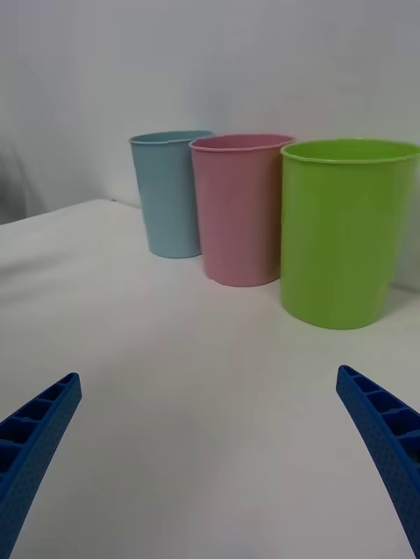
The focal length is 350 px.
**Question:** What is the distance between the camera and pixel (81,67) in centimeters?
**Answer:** about 91.0 centimeters

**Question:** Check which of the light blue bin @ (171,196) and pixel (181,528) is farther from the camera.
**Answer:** the light blue bin @ (171,196)

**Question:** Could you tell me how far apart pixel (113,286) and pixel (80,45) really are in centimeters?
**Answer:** about 68.7 centimeters

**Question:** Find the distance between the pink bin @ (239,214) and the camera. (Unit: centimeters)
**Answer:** about 51.1 centimeters

